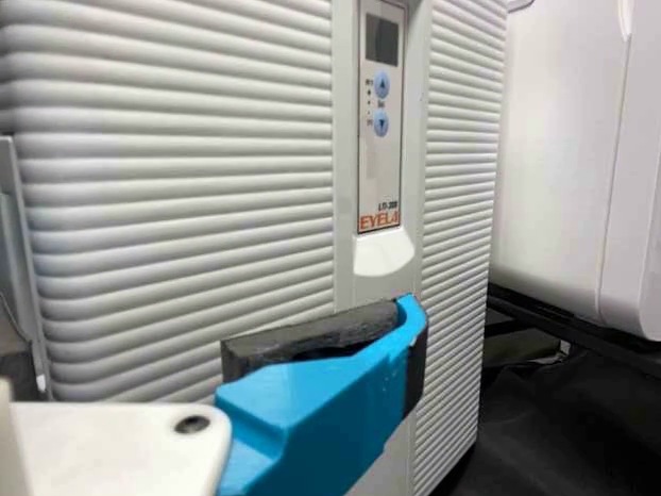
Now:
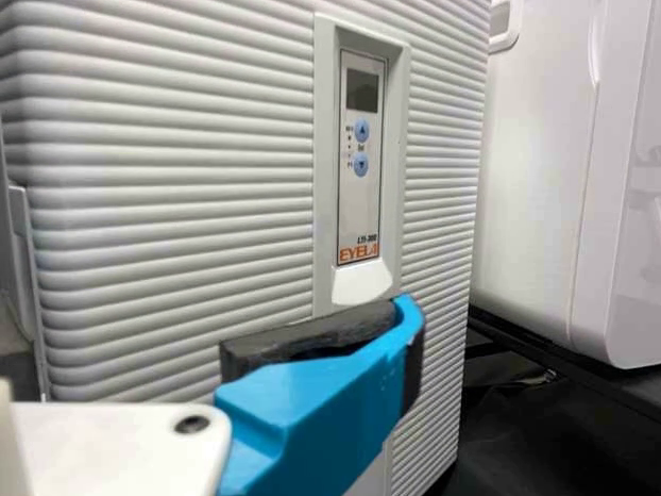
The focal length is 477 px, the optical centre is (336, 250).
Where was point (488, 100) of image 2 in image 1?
[506, 62]
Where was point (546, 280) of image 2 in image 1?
[572, 250]
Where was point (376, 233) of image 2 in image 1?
[397, 199]
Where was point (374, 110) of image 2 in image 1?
[394, 62]
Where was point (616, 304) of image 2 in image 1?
[651, 273]
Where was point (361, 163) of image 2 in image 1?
[382, 121]
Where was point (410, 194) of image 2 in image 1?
[432, 158]
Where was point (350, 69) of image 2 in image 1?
[369, 14]
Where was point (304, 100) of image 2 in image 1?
[322, 46]
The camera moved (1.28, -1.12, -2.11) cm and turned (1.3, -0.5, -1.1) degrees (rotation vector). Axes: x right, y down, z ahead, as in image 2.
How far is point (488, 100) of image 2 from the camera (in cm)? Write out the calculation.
Match in image 1: (506, 62)
Lens distortion: small
Without the rotation = (506, 62) rotated by (-1.3, 0.5, 1.1) degrees = (513, 77)
Parallax in x = 513 - 488 = 25 px
Pixels from centre = 513 - 336 = 177 px
Depth = (focal length · move right - pixels from centre · move ahead) / parallax = (477 · 1.28 - 177 · (-2.11)) / 25 = (610.56 - (-373.47)) / 25 = 984.03 / 25 = 39.4 cm
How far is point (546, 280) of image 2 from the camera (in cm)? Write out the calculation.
Match in image 1: (572, 250)
Lens distortion: small
Without the rotation = (572, 250) rotated by (-1.3, 0.5, 1.1) degrees = (577, 265)
Parallax in x = 577 - 546 = 31 px
Pixels from centre = 577 - 336 = 241 px
Depth = (focal length · move right - pixels from centre · move ahead) / parallax = (477 · 1.28 - 241 · (-2.11)) / 31 = (610.56 - (-508.51)) / 31 = 1119.07 / 31 = 36.1 cm
